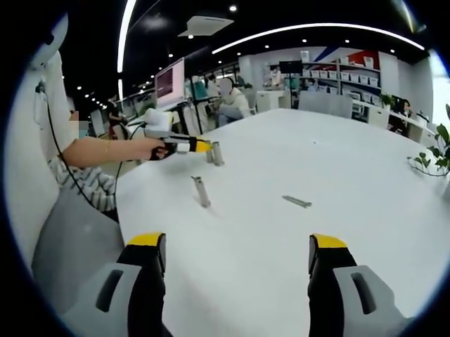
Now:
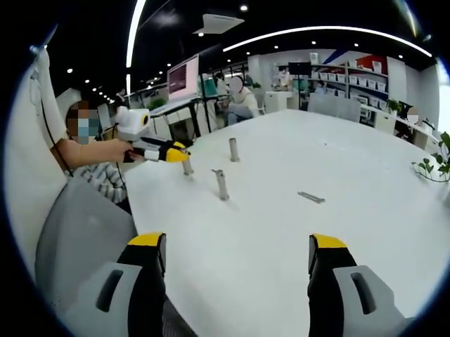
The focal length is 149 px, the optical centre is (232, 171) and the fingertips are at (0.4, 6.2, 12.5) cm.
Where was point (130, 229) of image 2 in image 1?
[117, 238]
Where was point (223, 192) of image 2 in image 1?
[204, 199]
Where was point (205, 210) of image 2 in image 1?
[188, 218]
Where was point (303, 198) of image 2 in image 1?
[288, 203]
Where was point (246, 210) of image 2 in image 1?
[227, 218]
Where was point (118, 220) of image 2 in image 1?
[106, 228]
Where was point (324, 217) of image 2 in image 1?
[313, 220]
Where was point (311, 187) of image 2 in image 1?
[298, 191]
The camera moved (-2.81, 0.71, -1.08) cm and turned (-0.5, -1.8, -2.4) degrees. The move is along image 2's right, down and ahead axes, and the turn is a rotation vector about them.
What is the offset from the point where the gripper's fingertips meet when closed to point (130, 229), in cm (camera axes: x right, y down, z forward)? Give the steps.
Match in image 1: (117, 238)
Lens distortion: too large to triangulate
Estimated depth ≈ 24.0 cm
Right of the camera ≈ -21.3 cm
Down from the camera ≈ 12.3 cm
From the fingertips = (right, down, depth) − fingertips = (-21.3, 12.3, 24.0) − (0.4, 6.2, 12.5) = (-21.7, 6.1, 11.5) cm
Between the fingers? no
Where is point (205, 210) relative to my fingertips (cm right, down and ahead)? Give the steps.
Match in image 1: (188, 218)
Lens distortion: too large to triangulate
Estimated depth ≈ 27.2 cm
Right of the camera ≈ -5.0 cm
Down from the camera ≈ 7.4 cm
From the fingertips = (right, down, depth) − fingertips = (-5.0, 7.4, 27.2) − (0.4, 6.2, 12.5) = (-5.4, 1.2, 14.7) cm
Between the fingers? no
